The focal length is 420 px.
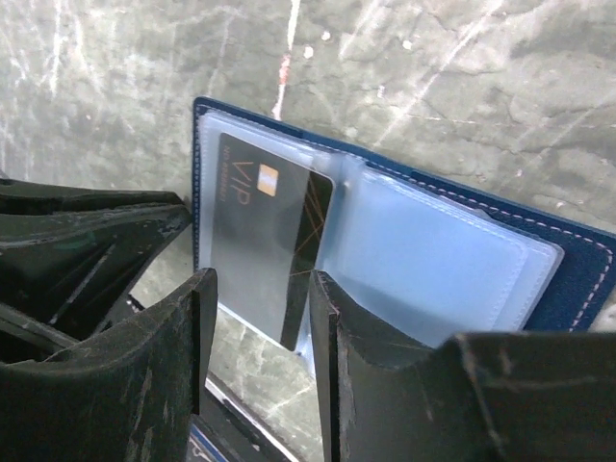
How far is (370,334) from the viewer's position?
0.288 feet

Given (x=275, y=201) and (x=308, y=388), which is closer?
(x=275, y=201)

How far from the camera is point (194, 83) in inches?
7.24

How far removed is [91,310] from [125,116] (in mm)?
108

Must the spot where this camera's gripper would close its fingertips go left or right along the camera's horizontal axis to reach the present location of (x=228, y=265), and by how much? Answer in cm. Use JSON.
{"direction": "left", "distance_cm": 2.0}

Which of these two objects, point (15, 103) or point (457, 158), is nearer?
point (457, 158)

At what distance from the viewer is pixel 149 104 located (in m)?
0.21

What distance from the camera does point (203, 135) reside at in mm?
172

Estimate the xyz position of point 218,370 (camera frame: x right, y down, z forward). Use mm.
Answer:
(-55, 84, 251)

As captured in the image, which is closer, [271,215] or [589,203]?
[589,203]

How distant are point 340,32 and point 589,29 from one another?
67mm

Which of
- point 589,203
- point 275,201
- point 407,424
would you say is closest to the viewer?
point 407,424

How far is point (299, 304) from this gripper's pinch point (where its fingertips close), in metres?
0.03

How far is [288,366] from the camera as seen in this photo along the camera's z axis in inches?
8.14

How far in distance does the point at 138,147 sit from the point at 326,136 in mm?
129

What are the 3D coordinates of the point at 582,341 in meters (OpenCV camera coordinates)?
(0.023, 0.009, 0.036)

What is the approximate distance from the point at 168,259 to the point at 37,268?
0.09 metres

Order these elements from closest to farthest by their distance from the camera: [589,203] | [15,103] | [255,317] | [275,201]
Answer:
[589,203], [275,201], [255,317], [15,103]

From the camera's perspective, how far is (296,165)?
0.492ft

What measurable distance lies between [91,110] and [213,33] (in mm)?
123

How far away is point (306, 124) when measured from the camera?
155mm

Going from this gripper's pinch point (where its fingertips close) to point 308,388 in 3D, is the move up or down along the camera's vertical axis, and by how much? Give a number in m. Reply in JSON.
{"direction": "down", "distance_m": 0.058}

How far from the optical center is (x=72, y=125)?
0.881 ft

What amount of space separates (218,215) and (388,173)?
7.9 cm

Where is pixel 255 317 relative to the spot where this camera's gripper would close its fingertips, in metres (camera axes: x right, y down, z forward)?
(-0.008, 0.022, 0.045)

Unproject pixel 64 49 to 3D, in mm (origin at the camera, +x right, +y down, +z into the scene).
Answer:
(-150, -112, 245)

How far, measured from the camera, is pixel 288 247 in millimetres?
165
